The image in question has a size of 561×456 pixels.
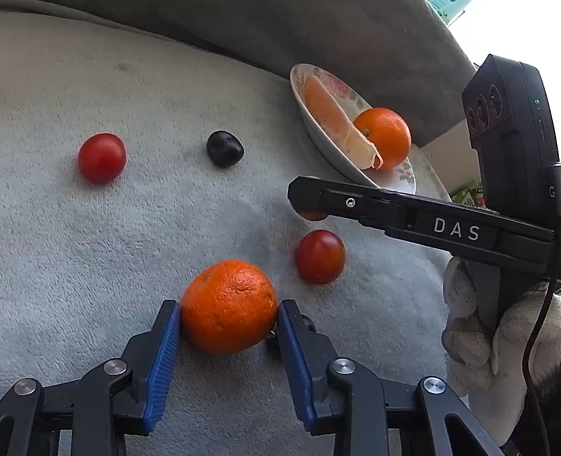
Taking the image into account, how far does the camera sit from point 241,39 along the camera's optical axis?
26.5 centimetres

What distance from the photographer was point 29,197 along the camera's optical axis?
10.7cm

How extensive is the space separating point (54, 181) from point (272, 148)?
6.38 inches

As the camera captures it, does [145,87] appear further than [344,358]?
Yes

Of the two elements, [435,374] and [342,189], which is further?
[435,374]

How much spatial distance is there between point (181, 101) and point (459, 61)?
40.8 centimetres

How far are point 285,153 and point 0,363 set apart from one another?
0.233 meters

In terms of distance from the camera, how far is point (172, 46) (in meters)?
0.230

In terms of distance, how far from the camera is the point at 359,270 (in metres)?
0.231

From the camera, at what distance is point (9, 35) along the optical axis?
0.128 metres

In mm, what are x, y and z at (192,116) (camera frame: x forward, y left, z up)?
(200, 60, 79)

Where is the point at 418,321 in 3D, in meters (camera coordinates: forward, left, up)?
(0.248, -0.126, -0.082)

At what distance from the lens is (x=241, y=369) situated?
0.438ft

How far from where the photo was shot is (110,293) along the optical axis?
0.114 metres

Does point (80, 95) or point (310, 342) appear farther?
point (80, 95)

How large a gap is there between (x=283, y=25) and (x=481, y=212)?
0.258 meters

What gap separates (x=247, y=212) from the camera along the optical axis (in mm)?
188
